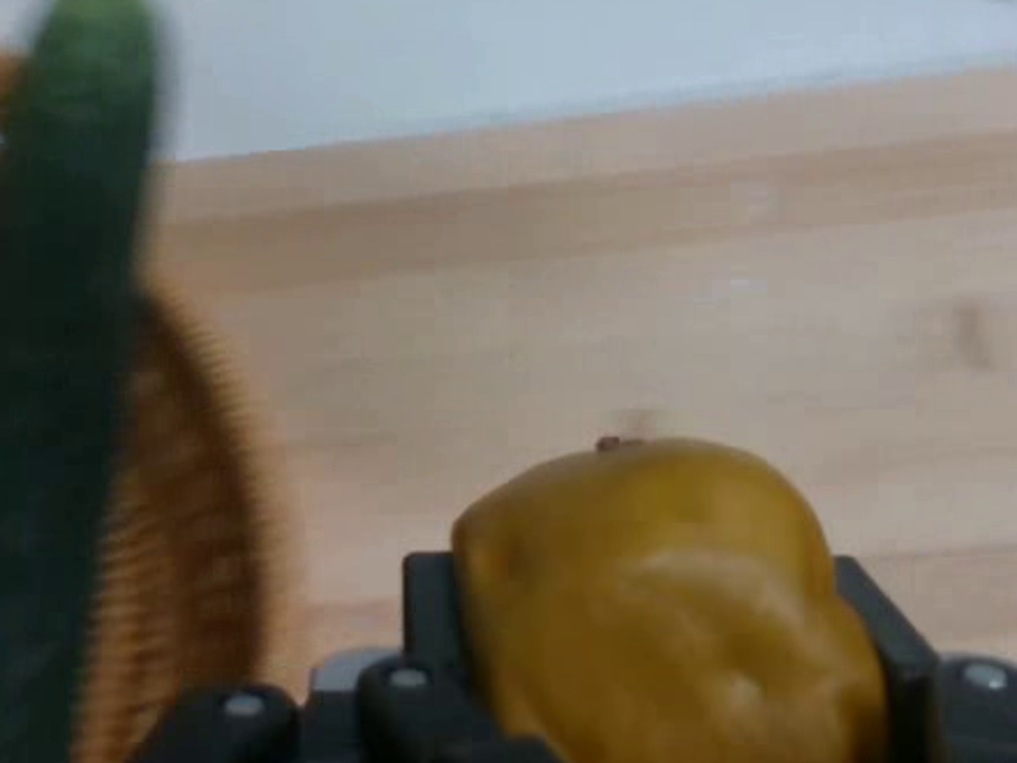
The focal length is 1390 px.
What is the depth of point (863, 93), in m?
0.41
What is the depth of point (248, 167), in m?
0.42
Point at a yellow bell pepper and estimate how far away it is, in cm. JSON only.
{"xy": [662, 627], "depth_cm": 14.1}
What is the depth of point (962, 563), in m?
0.38
